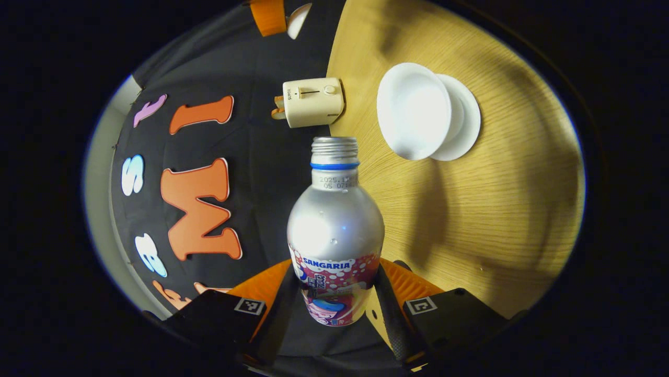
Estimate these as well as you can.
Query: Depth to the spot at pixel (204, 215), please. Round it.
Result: The depth of the spot at pixel (204, 215) is 17 inches.
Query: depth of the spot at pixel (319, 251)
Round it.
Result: The depth at the spot at pixel (319, 251) is 3 inches.
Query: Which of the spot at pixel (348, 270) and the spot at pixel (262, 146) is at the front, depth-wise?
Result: Looking at the spot at pixel (348, 270) and the spot at pixel (262, 146), what sits nearer the lens is the spot at pixel (348, 270).
